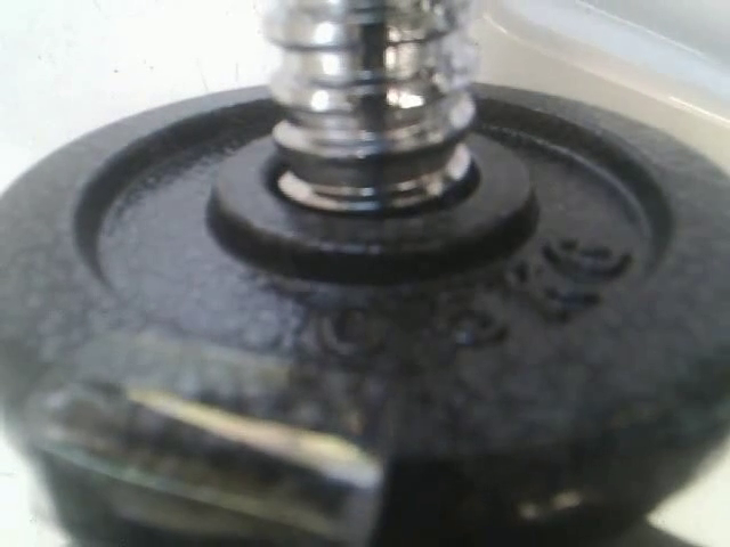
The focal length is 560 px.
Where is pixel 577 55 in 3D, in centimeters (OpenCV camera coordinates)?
(6.4, -5.8, 16.9)

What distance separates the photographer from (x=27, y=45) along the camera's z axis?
0.17m

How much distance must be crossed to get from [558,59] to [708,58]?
4.5cm

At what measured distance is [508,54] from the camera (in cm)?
17.1

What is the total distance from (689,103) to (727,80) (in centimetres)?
1.3

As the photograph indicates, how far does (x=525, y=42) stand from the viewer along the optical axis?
17.0 cm

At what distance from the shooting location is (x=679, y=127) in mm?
172

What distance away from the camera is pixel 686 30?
6.66 inches

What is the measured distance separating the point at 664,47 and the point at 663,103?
0.02 meters

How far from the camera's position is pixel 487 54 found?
17.1cm

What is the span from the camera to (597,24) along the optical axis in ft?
0.55

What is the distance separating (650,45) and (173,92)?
0.472ft

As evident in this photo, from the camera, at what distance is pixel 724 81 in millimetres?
170

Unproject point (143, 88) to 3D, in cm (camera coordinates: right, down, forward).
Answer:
(-6.7, -4.9, 17.2)

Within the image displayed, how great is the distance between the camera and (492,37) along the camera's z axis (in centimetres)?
17.1

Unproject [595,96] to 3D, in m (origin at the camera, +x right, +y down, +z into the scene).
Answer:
(0.071, -0.046, 0.172)
